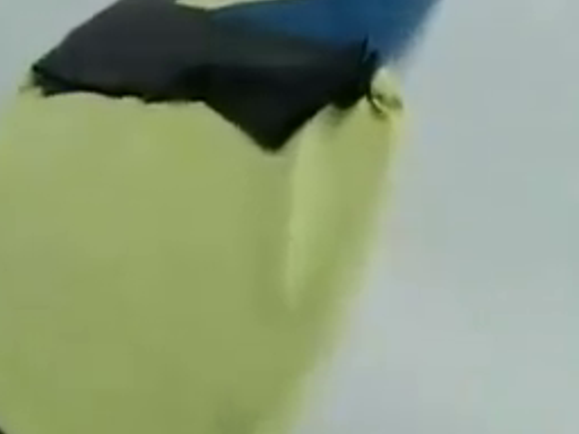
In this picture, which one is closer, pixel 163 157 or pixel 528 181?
pixel 528 181

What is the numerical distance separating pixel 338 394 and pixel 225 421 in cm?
4.4

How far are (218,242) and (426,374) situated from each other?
0.11 m

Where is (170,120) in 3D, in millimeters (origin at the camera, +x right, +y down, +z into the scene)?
(-73, -63, 297)

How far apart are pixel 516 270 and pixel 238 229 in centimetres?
12.8

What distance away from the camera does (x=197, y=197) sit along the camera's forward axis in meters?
0.25

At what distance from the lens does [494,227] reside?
198mm

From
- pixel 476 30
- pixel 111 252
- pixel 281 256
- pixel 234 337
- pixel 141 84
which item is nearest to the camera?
pixel 234 337

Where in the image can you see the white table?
(573, 191)

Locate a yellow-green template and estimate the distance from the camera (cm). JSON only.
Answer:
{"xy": [143, 281], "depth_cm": 21.9}

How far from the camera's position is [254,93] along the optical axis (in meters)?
0.28

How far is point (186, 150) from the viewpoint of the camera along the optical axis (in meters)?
0.28

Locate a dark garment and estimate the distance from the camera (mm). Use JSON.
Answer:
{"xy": [234, 44], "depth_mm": 333}

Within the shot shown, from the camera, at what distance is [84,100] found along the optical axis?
34.9cm

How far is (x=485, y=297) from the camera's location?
179mm

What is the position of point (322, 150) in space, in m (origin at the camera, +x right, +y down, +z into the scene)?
(0.018, -0.034, 0.245)

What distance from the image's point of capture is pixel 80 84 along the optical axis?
36.1 cm

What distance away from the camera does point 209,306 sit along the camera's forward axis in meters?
0.20

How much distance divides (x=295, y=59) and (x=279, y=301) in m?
0.16

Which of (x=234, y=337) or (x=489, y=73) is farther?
(x=489, y=73)
